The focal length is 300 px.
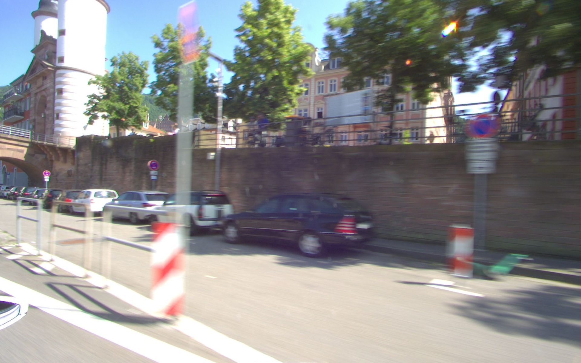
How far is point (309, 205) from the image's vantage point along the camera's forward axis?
8.12 metres

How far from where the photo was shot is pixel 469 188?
750 centimetres

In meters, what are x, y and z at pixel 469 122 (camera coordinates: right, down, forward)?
(4.69, -1.64, 7.81)

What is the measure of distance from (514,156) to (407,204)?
268 centimetres

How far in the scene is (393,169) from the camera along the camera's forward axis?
8.71m

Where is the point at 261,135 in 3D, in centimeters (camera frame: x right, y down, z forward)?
(-128, -218, 1312)

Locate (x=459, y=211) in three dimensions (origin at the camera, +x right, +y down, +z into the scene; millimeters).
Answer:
(4313, 596, 7604)

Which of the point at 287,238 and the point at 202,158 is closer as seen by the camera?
the point at 287,238

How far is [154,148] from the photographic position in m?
18.5

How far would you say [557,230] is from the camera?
21.1 feet

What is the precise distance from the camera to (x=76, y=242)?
8435 mm

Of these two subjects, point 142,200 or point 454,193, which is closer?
point 454,193

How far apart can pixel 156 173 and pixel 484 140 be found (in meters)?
16.6

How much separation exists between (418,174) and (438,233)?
160 cm

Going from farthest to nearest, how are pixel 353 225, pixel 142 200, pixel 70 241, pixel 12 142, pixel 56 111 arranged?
1. pixel 56 111
2. pixel 12 142
3. pixel 142 200
4. pixel 70 241
5. pixel 353 225

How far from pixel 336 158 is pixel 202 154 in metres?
7.57

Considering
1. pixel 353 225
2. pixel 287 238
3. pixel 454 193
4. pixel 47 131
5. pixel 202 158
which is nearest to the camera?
pixel 353 225

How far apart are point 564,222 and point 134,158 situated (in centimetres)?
2152

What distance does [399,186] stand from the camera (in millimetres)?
8586

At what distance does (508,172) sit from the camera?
23.0 feet

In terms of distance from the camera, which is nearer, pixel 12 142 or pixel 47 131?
pixel 12 142

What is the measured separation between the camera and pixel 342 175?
9.75 m

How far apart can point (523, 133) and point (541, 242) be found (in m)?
2.92
